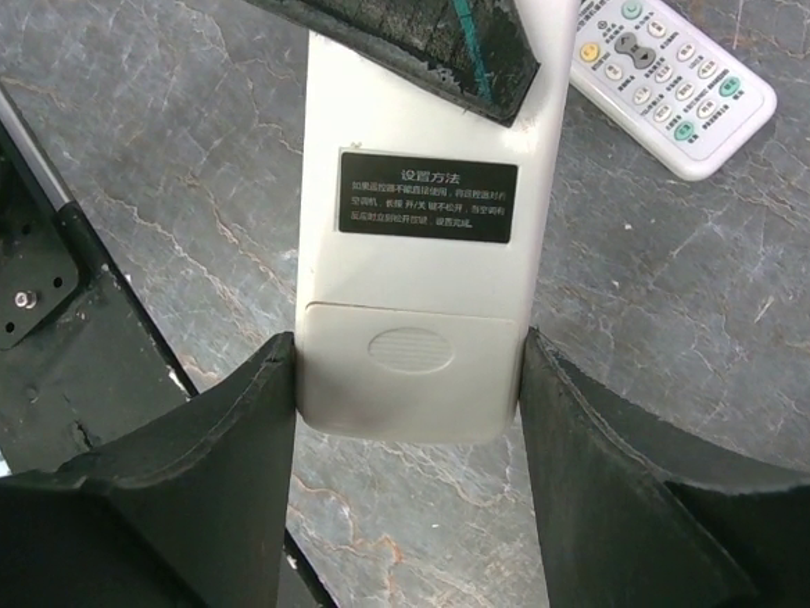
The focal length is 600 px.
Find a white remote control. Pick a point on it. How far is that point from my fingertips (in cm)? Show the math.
Where the fingertips would meet: pixel (411, 345), depth ≈ 14.9 cm
White remote control: pixel (671, 86), depth ≈ 25.0 cm
Forward = object depth - fingertip depth = 25.0 - 14.9 = 10.1 cm
Right of the fingertips ≈ 10.8 cm
Down from the fingertips ≈ -9.7 cm
Distance = √(forward² + right² + down²) = √(10.1² + 10.8² + (-9.7)²) = 17.7 cm
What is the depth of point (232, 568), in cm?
8.7
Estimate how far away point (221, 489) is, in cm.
8.2
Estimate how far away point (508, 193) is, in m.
0.127
